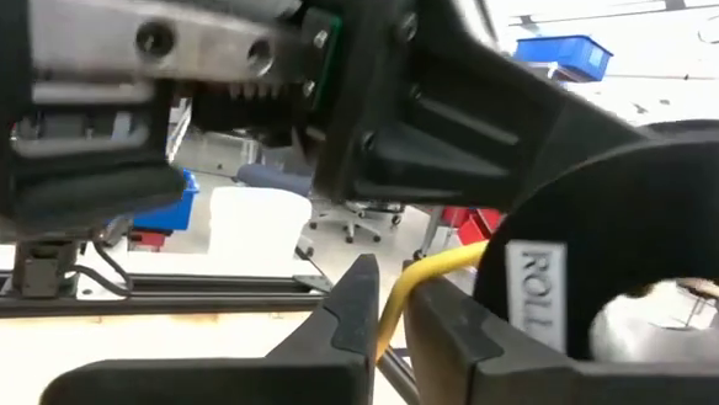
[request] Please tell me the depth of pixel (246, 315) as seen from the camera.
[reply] Approximately 0.530 meters.
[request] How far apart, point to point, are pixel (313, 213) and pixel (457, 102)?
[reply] Approximately 3.827 meters.
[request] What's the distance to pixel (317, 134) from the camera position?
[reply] Approximately 0.092 meters.
